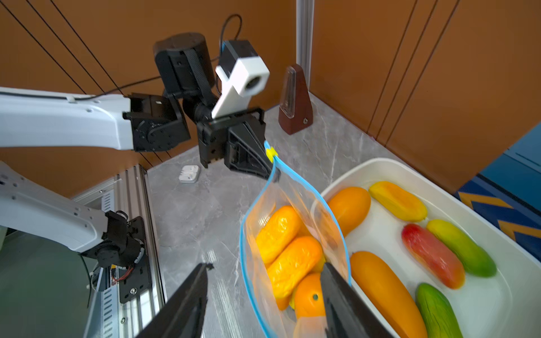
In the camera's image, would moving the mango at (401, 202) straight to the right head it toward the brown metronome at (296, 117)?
no
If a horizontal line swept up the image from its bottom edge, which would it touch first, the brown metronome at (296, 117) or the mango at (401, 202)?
the mango
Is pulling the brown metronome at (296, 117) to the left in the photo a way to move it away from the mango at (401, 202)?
yes
